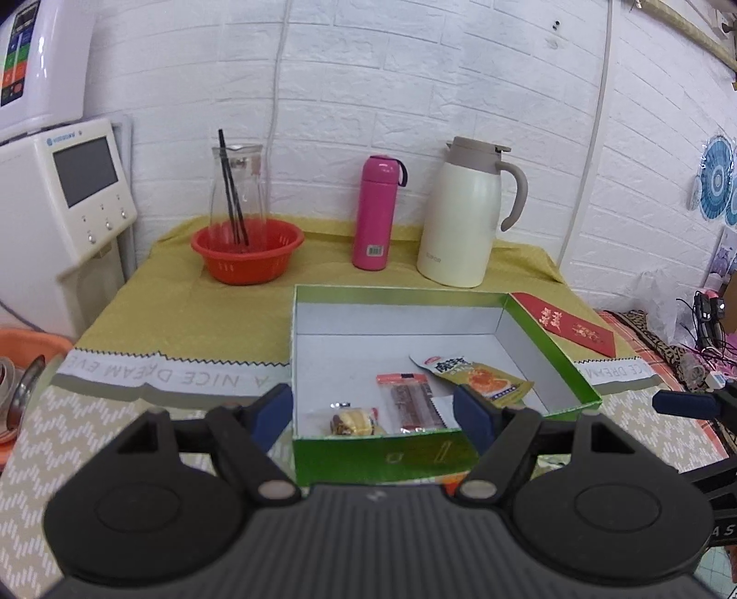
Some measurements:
Query: Depth reading at the spot at pixel (215,195)?
Options: 446mm | 57mm | 113mm | 224mm
Result: 446mm
Query: Depth reading at the spot at pixel (152,393)?
Options: 498mm | 285mm
Result: 285mm
Query: Depth reading at the spot at pixel (579,116)?
Options: 2062mm | 1089mm | 575mm | 3904mm
Result: 575mm
Query: Depth reading at the spot at pixel (265,60)?
Options: 1602mm | 860mm | 462mm | 2984mm
Result: 462mm
Query: Depth reading at the spot at pixel (353,414)?
Options: 281mm | 180mm
Result: 281mm
Query: Depth reading at the spot at pixel (288,270)?
Options: 1138mm | 565mm
Result: 565mm
